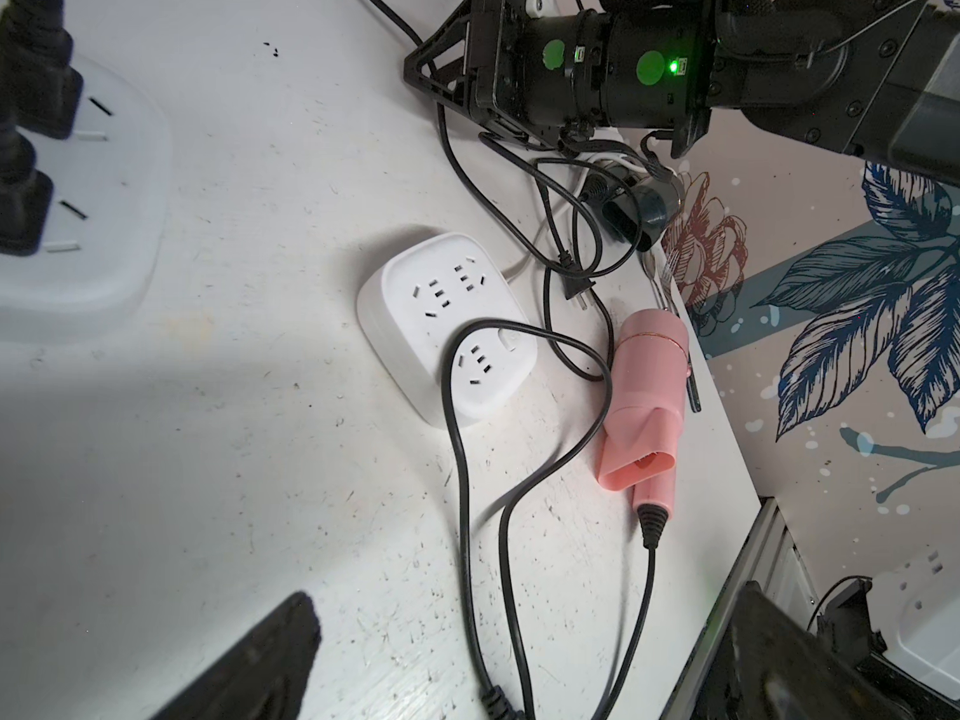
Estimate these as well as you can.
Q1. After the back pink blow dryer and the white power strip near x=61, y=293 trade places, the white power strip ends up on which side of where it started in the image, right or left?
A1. right

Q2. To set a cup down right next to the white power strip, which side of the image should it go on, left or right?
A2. left

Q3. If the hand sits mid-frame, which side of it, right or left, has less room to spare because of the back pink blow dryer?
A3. right

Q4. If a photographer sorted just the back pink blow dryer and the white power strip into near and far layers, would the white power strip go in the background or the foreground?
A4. the foreground

